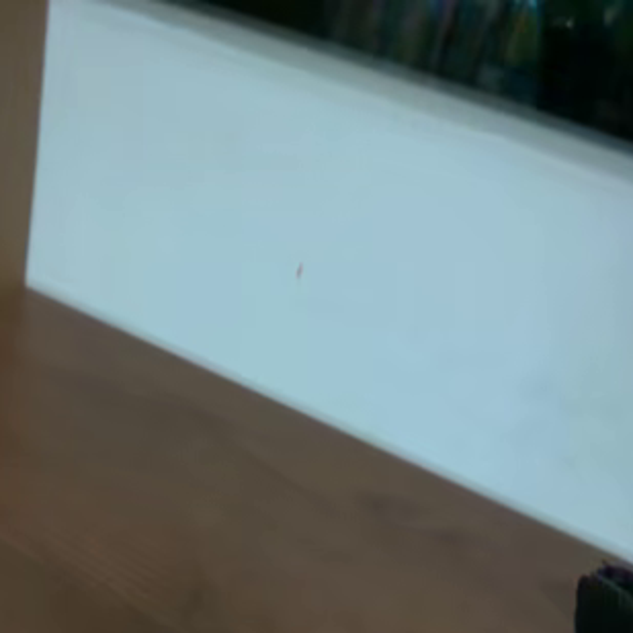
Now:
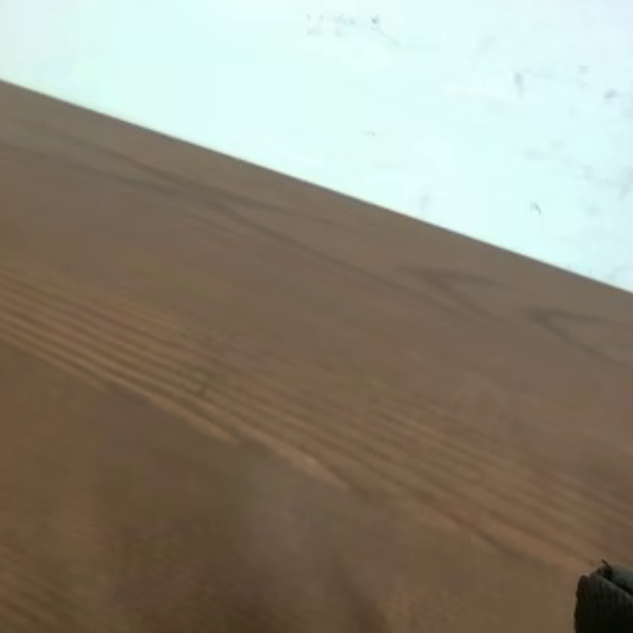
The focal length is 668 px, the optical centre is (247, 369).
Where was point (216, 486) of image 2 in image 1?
out of view
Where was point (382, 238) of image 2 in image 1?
[337, 463]
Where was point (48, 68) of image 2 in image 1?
[95, 296]
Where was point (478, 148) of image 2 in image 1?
[413, 400]
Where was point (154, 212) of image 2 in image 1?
[167, 439]
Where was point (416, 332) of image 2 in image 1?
[350, 557]
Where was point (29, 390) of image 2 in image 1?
[75, 608]
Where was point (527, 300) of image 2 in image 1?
[442, 524]
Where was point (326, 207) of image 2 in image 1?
[299, 431]
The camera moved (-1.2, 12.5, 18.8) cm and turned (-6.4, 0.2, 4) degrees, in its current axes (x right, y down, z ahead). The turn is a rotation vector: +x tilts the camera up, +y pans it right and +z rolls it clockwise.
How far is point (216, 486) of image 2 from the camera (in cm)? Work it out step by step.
Match in image 1: out of view, so can't triangulate
Depth ≈ 31.5 cm
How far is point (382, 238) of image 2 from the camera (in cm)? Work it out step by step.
Match in image 1: (337, 463)
Lens distortion: small
Corrected for the turn = (337, 463) rotated by (6.4, -0.2, -4) degrees = (338, 381)
Disparity in y = 381 - 238 = 143 px
Pixels from centre = 381 - 369 = 12 px
Depth = (focal length · move down - pixels from centre · move ahead) / disparity = (668 · 12.5 - 12 · 18.8) / 143 = (8350 - 225.6) / 143 = 8124.4 / 143 = 56.8 cm
